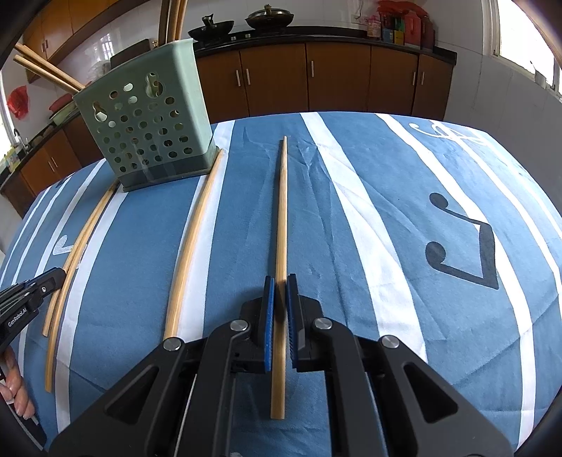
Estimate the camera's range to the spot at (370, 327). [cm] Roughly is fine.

~11 cm.

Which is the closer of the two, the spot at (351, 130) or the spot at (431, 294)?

The spot at (431, 294).

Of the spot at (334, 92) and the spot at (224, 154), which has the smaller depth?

The spot at (224, 154).

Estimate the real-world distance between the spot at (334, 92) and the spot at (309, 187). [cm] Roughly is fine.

~131 cm.

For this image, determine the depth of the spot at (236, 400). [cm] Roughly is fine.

~9 cm.

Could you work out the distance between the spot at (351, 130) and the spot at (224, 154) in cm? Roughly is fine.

~17 cm.

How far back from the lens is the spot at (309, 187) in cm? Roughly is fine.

~19 cm.

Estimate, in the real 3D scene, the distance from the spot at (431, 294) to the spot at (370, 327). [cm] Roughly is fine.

~5 cm.

